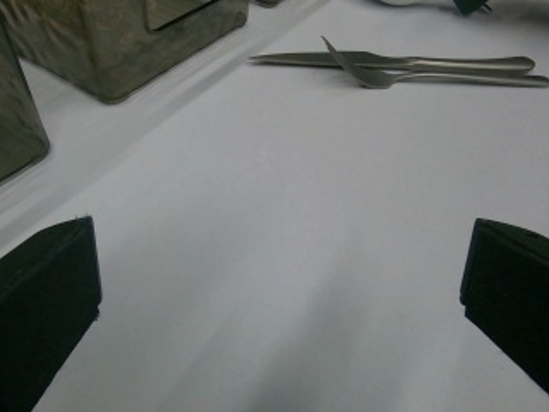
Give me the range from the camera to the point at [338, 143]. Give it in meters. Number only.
0.226
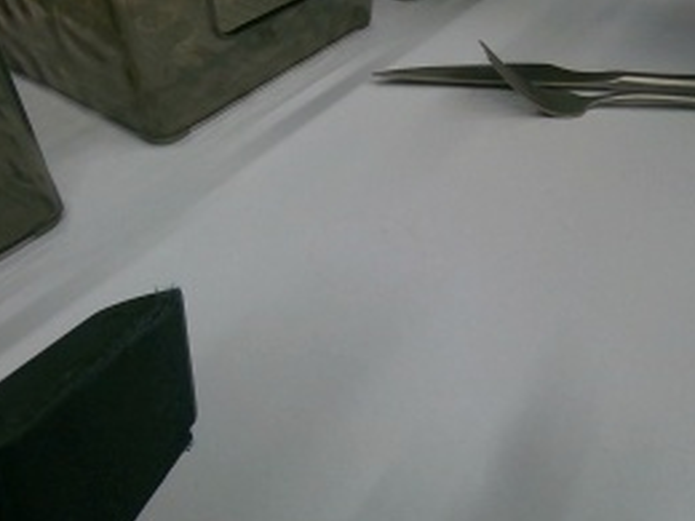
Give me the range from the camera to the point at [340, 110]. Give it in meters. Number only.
0.263
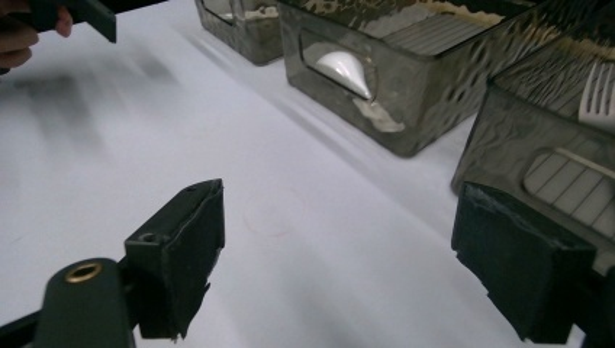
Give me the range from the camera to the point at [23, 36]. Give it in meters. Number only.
0.281
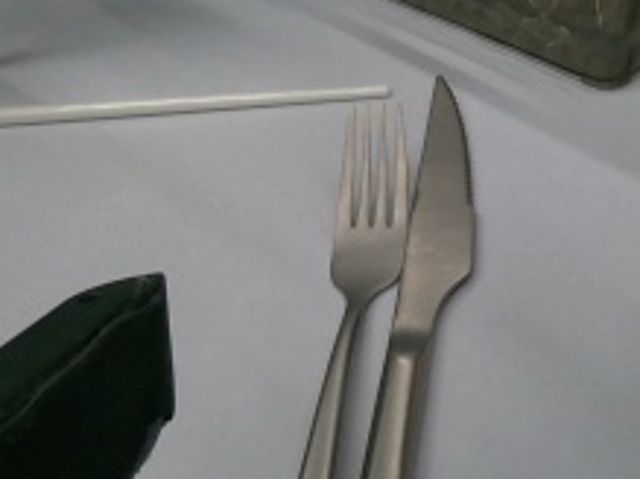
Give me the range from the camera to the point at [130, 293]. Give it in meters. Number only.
0.079
